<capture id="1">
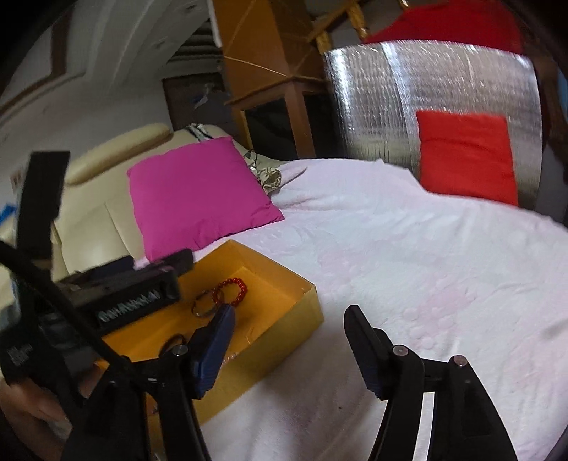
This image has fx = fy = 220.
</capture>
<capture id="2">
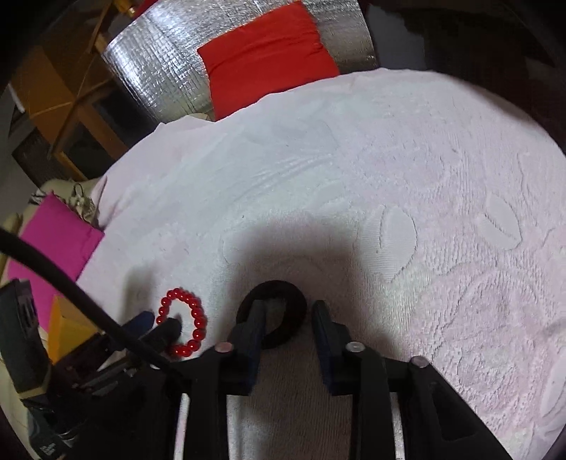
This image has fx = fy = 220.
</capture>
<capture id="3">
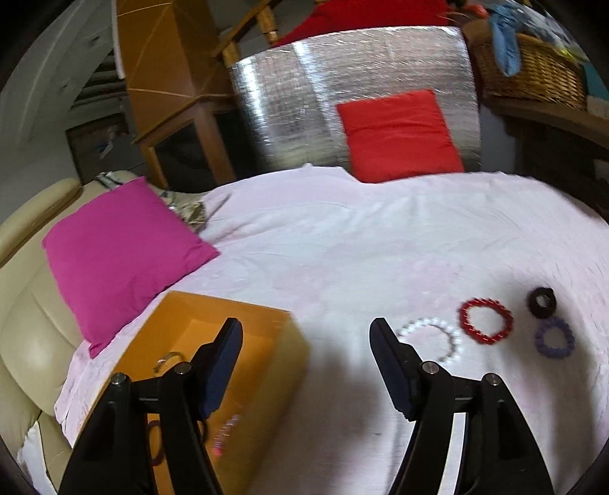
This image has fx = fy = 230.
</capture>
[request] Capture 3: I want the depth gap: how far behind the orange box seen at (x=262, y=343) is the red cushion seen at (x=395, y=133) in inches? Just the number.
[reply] 17.0
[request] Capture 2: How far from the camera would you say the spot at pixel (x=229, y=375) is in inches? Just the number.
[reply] 2.7
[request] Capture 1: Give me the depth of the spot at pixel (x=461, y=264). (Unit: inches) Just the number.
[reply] 10.5
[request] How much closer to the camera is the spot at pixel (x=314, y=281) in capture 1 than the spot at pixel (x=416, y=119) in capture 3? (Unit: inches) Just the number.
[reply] 12.8
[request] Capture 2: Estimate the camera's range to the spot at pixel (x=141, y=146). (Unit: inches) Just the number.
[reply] 18.8
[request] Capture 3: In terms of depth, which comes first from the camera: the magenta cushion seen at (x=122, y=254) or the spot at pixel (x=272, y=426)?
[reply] spot at pixel (x=272, y=426)
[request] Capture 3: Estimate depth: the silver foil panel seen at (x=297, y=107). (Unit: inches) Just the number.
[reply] 32.3
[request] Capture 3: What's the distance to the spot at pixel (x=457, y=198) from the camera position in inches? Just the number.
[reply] 16.3
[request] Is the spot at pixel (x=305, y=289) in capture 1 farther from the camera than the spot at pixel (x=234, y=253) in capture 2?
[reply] yes
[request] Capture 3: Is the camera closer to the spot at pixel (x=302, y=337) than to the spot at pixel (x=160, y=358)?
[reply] yes
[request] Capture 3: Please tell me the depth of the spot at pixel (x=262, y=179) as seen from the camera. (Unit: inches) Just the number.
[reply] 25.9
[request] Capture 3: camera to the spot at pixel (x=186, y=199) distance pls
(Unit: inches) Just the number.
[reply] 30.2
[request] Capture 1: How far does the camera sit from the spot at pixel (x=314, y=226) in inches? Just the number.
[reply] 19.5
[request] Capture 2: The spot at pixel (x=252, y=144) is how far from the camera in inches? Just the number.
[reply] 11.2
